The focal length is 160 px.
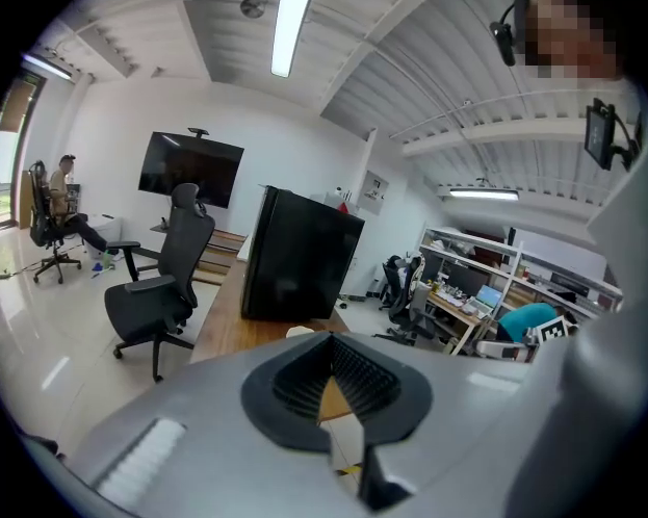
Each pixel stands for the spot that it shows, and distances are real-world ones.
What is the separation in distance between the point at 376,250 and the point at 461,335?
2148mm

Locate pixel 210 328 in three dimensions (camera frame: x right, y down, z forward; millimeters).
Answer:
(-370, 227, 425)

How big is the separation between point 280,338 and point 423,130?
285.4cm

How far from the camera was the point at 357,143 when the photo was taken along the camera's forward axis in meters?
2.108

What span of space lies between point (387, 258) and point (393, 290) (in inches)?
24.15

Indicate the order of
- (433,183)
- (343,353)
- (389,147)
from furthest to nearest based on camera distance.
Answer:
(433,183) > (389,147) > (343,353)

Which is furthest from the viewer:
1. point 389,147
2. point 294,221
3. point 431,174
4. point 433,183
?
point 433,183

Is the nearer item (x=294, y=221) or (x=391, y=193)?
(x=294, y=221)

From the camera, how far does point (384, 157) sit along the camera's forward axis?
214.3 centimetres

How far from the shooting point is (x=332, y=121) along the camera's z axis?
1884 mm

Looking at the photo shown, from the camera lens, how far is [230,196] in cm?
150.1

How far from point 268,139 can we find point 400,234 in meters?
2.680

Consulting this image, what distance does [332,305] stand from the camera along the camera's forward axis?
0.658m

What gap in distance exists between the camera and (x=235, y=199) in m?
1.803

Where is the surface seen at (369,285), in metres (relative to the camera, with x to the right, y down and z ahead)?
(0.840, 0.490, 2.799)

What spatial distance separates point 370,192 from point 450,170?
1.750 metres

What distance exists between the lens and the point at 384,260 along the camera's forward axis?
275.7 cm

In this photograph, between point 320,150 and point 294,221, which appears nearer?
point 294,221

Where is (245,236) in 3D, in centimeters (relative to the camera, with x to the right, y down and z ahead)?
(-104.5, -29.9, 196.8)

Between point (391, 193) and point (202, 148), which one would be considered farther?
point (391, 193)

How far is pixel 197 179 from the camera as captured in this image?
1304 mm

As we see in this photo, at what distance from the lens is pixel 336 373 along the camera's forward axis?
10.0cm

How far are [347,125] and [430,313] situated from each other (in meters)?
3.519
